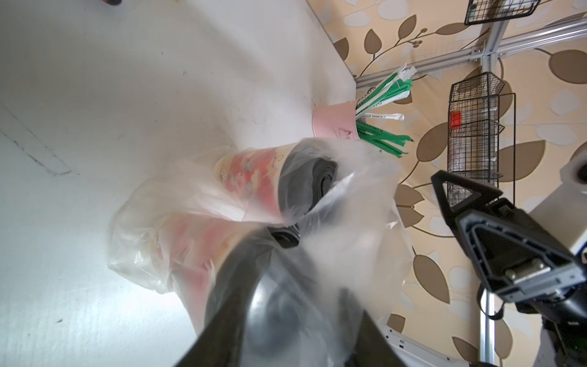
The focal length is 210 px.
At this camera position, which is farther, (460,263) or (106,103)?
(460,263)

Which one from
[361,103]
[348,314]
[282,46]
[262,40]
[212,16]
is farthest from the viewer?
[361,103]

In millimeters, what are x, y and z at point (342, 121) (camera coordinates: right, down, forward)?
(118, -135, 484)

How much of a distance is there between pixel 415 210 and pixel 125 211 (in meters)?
0.804

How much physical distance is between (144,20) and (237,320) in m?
0.296

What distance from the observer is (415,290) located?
2.334ft

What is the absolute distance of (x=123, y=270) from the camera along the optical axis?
0.212m

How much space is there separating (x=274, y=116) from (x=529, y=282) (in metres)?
0.396

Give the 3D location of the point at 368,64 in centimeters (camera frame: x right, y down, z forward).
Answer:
(28.2, -41.1, 76.1)

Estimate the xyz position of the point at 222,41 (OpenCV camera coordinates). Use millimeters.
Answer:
(-106, -197, 305)

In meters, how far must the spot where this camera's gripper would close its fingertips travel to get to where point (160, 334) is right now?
0.246

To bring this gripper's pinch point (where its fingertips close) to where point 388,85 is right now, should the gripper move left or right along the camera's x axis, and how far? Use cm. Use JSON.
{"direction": "right", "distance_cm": 18.8}

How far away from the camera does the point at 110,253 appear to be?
20.3cm

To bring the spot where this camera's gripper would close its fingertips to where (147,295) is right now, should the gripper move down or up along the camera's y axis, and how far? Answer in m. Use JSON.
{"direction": "down", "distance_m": 0.069}

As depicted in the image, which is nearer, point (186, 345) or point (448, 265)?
point (186, 345)

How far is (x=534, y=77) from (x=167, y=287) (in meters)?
0.989

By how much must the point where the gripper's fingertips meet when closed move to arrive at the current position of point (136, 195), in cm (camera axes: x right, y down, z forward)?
(-16.9, -3.7, 12.5)

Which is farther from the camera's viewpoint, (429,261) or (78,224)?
(429,261)

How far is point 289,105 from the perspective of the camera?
0.449 meters

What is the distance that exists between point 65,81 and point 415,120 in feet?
2.876

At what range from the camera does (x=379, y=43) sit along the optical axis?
662 mm

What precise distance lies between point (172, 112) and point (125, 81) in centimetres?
5.0

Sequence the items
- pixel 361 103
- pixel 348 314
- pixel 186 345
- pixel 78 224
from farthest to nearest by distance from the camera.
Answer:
1. pixel 361 103
2. pixel 186 345
3. pixel 78 224
4. pixel 348 314

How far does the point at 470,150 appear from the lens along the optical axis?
0.599 m

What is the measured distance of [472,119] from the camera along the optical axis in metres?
0.599

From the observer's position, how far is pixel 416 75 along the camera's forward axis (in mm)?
750

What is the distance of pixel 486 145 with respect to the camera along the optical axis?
0.587 m
